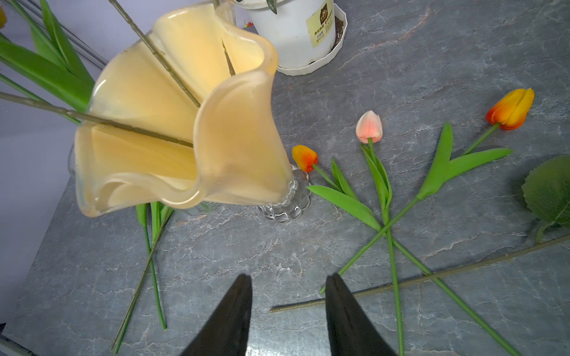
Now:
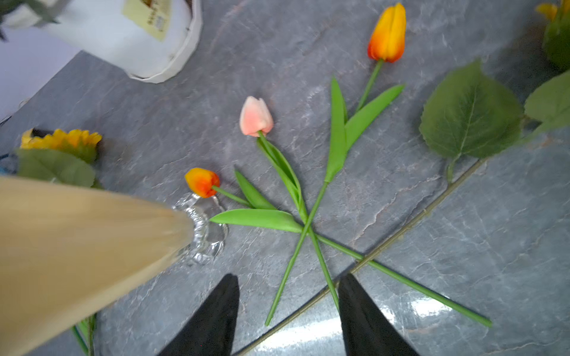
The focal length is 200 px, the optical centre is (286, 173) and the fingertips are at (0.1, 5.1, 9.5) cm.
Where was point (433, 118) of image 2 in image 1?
[537, 184]
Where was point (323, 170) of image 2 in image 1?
[414, 190]
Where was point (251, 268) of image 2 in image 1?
[319, 241]
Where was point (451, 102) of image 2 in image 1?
[557, 177]
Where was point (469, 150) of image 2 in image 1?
[564, 222]
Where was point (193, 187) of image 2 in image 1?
[298, 159]
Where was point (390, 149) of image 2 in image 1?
[483, 196]
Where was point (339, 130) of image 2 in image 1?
[442, 163]
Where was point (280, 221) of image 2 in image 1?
[364, 214]
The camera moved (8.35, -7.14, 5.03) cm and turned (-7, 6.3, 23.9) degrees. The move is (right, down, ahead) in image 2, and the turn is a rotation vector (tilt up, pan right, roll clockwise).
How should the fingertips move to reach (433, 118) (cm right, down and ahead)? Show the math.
In image 1: (537, 184)
Lens distortion: small, but non-square pixels can throw off triangulation
Estimated depth ≈ 17.6 cm
Right of the camera ≈ 13.0 cm
Down from the camera ≈ -4.4 cm
From the fingertips = (right, down, depth) − fingertips = (13.0, -4.4, 17.6) − (0.1, 5.1, 9.5) = (12.9, -9.5, 8.1) cm
Is that point where the fingertips would close? no
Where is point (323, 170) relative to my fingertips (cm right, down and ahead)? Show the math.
In image 1: (414, 190)
Lens distortion: small
Corrected for the turn = (414, 190) rotated by (7, -6.3, -23.9) degrees = (378, 120)
Disparity in x = 378 − 323 = 55 px
Pixels from centre = 378 − 286 = 92 px
Depth = (focal length × move right − pixels from centre × move ahead) / disparity = (200 × 8.35 − 92 × 5.03) / 55 = (1670 − 462.76) / 55 = 1207.24 / 55 = 21.9 cm
Right of the camera = (x − centre x) × depth / focal length = (323 − 286) × 21.9 / 200 = 4.1 cm
Down from the camera = (y − centre y) × depth / focal length = (170 − 173) × 21.9 / 200 = -0.3 cm
From the fingertips = (right, down, depth) − fingertips = (4.1, -0.3, 21.9) − (0.1, 5.1, 9.5) = (4.0, -5.4, 12.4) cm
Is that point where the fingertips would close? no
